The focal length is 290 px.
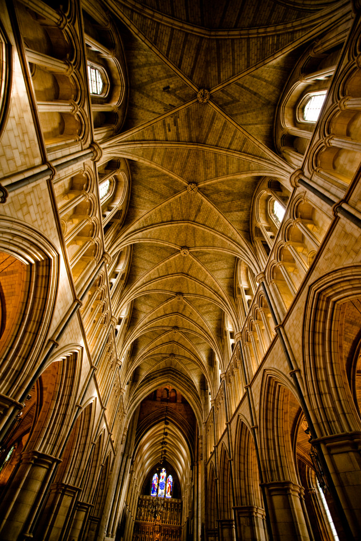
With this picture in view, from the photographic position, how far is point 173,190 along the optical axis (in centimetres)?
1530

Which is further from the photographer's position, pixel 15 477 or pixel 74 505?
pixel 74 505

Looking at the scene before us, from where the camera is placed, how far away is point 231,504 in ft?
51.5

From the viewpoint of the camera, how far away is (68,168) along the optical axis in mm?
8625

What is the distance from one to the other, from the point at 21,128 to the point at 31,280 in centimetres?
375

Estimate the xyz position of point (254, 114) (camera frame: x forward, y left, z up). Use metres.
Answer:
(12.04, -3.06, 6.46)

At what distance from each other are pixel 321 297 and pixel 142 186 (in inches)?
416

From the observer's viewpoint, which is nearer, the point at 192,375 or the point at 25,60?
the point at 25,60

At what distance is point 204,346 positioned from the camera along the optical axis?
24062 mm

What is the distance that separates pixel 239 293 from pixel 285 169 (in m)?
8.24

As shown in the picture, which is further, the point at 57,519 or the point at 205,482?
the point at 205,482

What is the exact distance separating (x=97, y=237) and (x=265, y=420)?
9.31 metres

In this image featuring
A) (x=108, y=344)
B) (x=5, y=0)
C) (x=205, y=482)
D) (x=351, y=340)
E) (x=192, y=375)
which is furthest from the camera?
(x=192, y=375)

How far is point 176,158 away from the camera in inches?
554

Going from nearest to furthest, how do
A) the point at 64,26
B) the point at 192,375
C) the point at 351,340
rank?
1. the point at 64,26
2. the point at 351,340
3. the point at 192,375

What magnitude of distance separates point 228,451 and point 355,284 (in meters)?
11.8

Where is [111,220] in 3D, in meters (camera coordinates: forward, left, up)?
(14.79, 3.47, 2.53)

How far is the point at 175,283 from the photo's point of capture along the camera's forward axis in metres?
20.5

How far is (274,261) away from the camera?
11.5m

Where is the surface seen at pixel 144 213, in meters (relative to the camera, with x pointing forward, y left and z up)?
(15.23, 1.90, 2.99)

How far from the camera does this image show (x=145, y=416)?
32125 millimetres

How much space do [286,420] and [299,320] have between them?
4.26 meters

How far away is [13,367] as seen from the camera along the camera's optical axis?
270 inches
